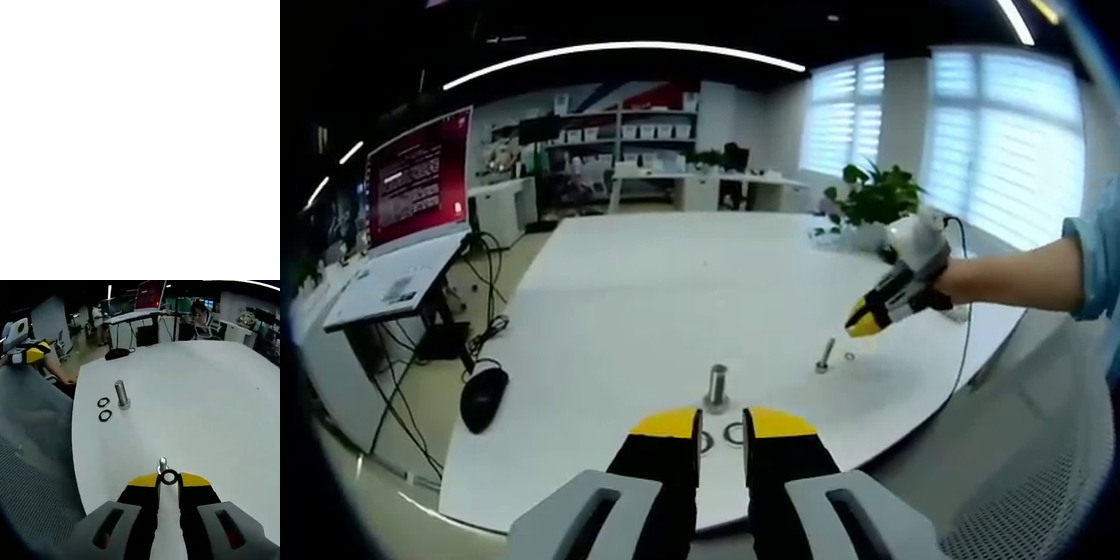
further back: the dark washer at (169, 477) or the larger stud at (123, 393): The larger stud
the white worktop at (218, 402) depth (from camera): 26.9 cm
closest to lens, pixel (209, 428) or pixel (184, 395): Pixel (209, 428)
